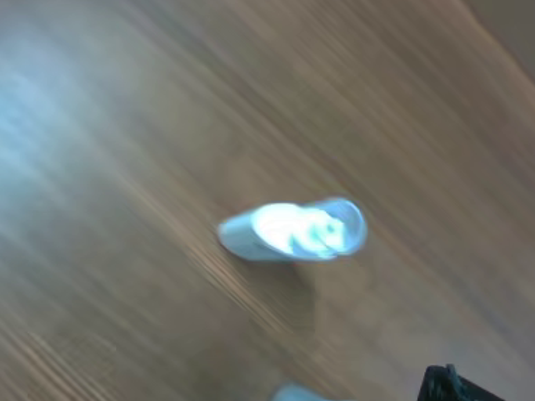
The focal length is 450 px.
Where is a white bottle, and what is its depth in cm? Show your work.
Location: (282, 232)
Edges: (290, 203), (294, 258)
Apparent size = √((294 - 290)² + (258 - 203)²) = 55 px
True size ≈ 3.4 cm
Distance from the camera = focal length · true size / apparent size = 450 · 3.4 / 55 = 27.8 cm
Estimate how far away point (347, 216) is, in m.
0.25
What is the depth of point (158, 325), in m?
0.35
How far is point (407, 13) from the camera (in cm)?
43.8
